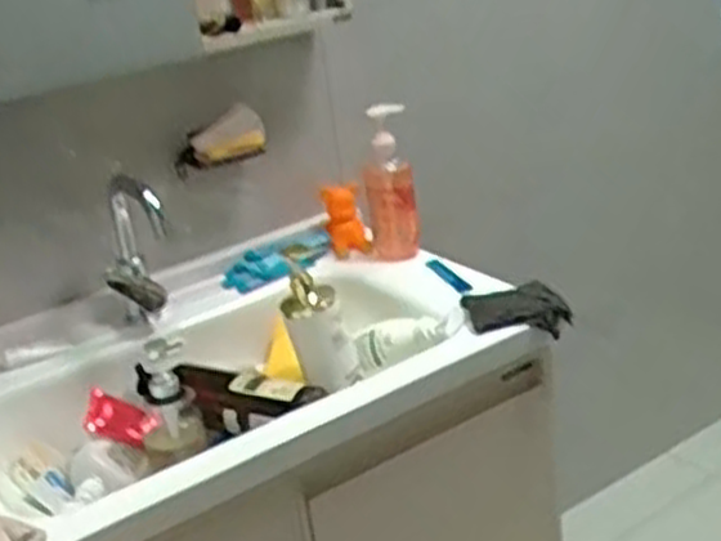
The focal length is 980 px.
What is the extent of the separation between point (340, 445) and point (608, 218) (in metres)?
1.497

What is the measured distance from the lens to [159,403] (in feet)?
4.040

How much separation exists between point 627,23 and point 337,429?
1435 mm

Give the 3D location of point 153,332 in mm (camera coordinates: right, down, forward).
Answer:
(-286, 86, 1368)

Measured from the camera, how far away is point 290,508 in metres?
1.096

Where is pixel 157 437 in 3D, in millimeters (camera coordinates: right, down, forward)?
(-258, 213, 1261)

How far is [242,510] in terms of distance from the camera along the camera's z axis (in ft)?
3.467

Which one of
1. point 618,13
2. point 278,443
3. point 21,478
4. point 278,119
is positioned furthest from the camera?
point 618,13

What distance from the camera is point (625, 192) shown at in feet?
7.880

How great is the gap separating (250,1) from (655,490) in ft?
4.605

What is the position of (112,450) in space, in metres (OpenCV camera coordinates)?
(-0.309, 0.224, 1.236)

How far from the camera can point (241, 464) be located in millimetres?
1046

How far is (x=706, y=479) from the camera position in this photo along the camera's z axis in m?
2.172

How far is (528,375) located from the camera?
4.163 ft

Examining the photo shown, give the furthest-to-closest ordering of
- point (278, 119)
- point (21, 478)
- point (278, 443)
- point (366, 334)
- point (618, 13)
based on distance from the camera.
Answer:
point (618, 13), point (278, 119), point (366, 334), point (21, 478), point (278, 443)

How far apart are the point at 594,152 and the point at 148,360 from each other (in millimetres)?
1408

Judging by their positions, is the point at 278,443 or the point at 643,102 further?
the point at 643,102

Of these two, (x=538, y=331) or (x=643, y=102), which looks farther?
(x=643, y=102)

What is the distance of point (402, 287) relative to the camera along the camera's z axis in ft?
4.802

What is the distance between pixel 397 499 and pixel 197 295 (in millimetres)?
441

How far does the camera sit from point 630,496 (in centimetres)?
214.6

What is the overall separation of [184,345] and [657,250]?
4.836ft
